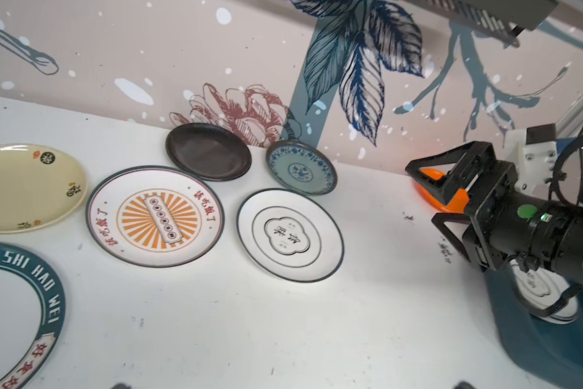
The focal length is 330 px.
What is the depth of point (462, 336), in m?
0.519
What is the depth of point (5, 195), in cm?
41.2
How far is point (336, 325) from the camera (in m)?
0.454
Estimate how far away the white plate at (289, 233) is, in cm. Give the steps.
Actual size ~ 18.1 cm
Edges: (242, 204), (338, 267)
Apparent size = sqrt((338 - 242)**2 + (267 - 204)**2) = 115 px
Distance = focal length * actual size / apparent size = 330 * 18.1 / 115 = 51.9 cm
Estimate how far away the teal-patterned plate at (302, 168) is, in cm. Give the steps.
Actual size ~ 15.1 cm
Edges: (268, 149), (334, 187)
Apparent size = sqrt((334 - 268)**2 + (187 - 149)**2) = 76 px
Distance = focal length * actual size / apparent size = 330 * 15.1 / 76 = 65.6 cm
